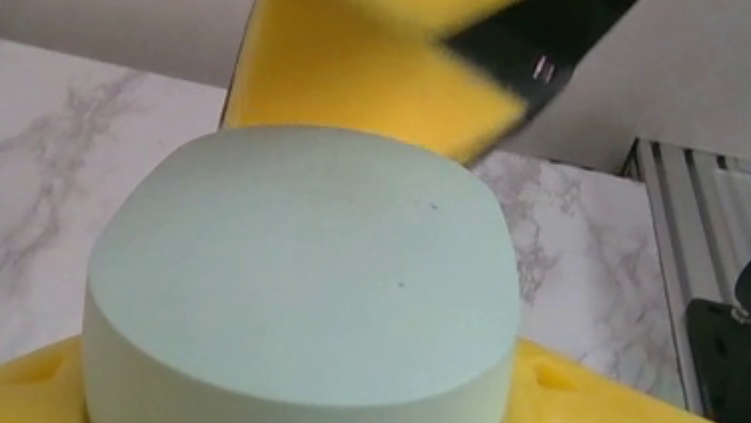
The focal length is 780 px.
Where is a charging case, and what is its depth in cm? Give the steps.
Pixel: (303, 327)
Opposite edges: (85, 363), (511, 363)
Apparent size = 511 - 85 = 426 px
True size ~ 3.4 cm
Depth = focal length * true size / apparent size = 780 * 3.4 / 426 = 6.2 cm
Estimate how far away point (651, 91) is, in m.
0.705
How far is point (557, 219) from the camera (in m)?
0.629
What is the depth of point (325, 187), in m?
0.074
